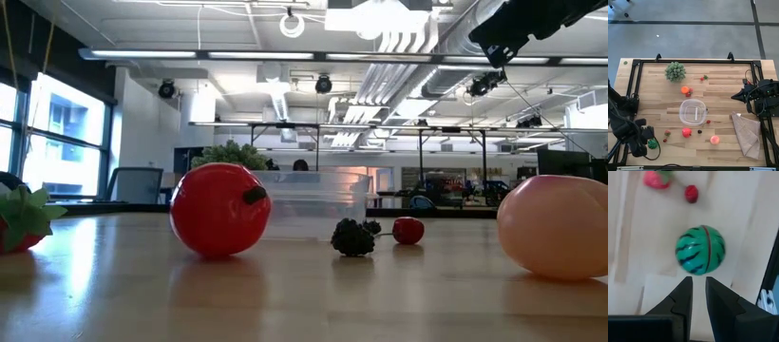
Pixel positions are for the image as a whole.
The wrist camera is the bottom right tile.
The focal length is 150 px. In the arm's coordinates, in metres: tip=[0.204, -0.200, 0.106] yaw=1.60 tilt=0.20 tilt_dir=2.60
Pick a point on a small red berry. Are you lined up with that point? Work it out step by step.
Small red berry: pixel (691, 192)
Where the gripper would land: (690, 265)
Gap right in the image: about 0.004 m
Gap up in the image: about 0.084 m
Image right, in the arm's axes = (cos(yaw), sin(yaw)) = (cos(1.60), sin(1.60)) = (-0.029, 1.000)
Image up, in the arm's axes = (-sin(yaw), cos(yaw)) = (-1.000, -0.029)
Move = gap right * image right + gap up * image up = 0.004 * (-0.029, 1.000) + 0.084 * (-1.000, -0.029) = (-0.084, 0.002) m
Goal = tip + move = (0.204, -0.200) + (-0.084, 0.002) = (0.120, -0.198) m
Length of the move = sqrt((-0.084)^2 + 0.002^2) = 0.084 m
Lined up (within 0.02 m)? 0.084 >= 0.02, so no
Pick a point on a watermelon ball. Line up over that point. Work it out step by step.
Watermelon ball: pixel (700, 249)
Where the gripper would land: (690, 265)
Gap right in the image: about 0.009 m
Gap up in the image: about 0.017 m
Image right, in the arm's axes = (cos(yaw), sin(yaw)) = (cos(1.60), sin(1.60)) = (-0.029, 1.000)
Image up, in the arm's axes = (-sin(yaw), cos(yaw)) = (-1.000, -0.029)
Move = gap right * image right + gap up * image up = 0.009 * (-0.029, 1.000) + 0.017 * (-1.000, -0.029) = (-0.017, 0.009) m
Goal = tip + move = (0.204, -0.200) + (-0.017, 0.009) = (0.187, -0.191) m
Length of the move = sqrt((-0.017)^2 + 0.009^2) = 0.019 m
Lined up already (within 0.02 m)? 0.019 < 0.02, so yes
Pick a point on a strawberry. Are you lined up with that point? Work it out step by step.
Strawberry: pixel (657, 178)
Where the gripper would land: (690, 265)
Gap right in the image: about -0.036 m
Gap up in the image: about 0.095 m
Image right, in the arm's axes = (cos(yaw), sin(yaw)) = (cos(1.60), sin(1.60)) = (-0.029, 1.000)
Image up, in the arm's axes = (-sin(yaw), cos(yaw)) = (-1.000, -0.029)
Move = gap right * image right + gap up * image up = -0.036 * (-0.029, 1.000) + 0.095 * (-1.000, -0.029) = (-0.094, -0.039) m
Goal = tip + move = (0.204, -0.200) + (-0.094, -0.039) = (0.110, -0.239) m
Length of the move = sqrt((-0.094)^2 + (-0.039)^2) = 0.102 m
Lined up (within 0.02 m)? 0.102 >= 0.02, so no
